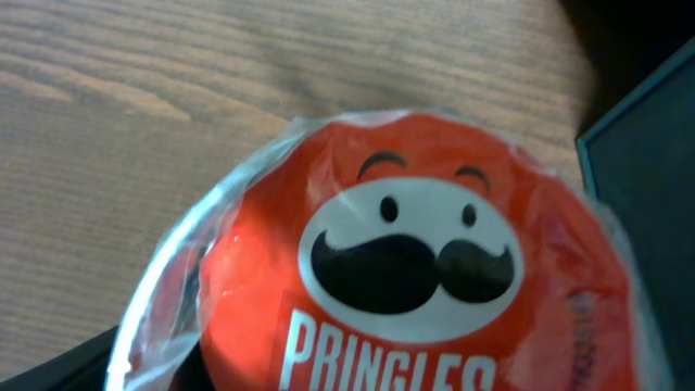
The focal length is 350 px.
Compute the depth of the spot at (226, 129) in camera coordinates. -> ~17.2 centimetres.
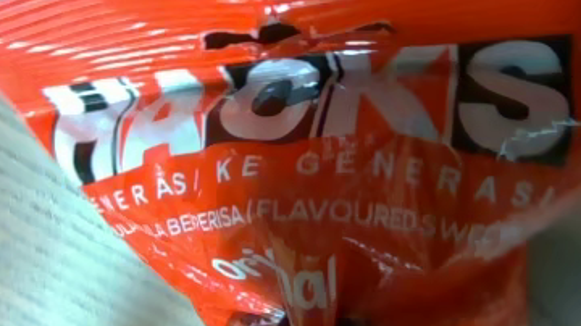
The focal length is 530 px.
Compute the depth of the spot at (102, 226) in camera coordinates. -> ~13.8 centimetres.
